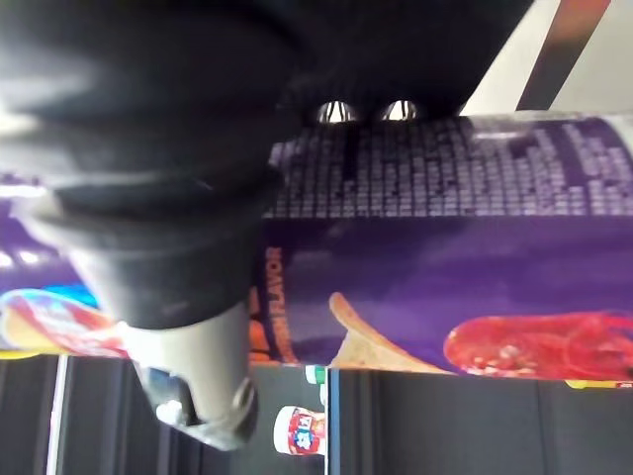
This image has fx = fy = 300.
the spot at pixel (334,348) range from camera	8.4 cm
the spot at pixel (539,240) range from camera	6.6 cm
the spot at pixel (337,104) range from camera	11.4 cm
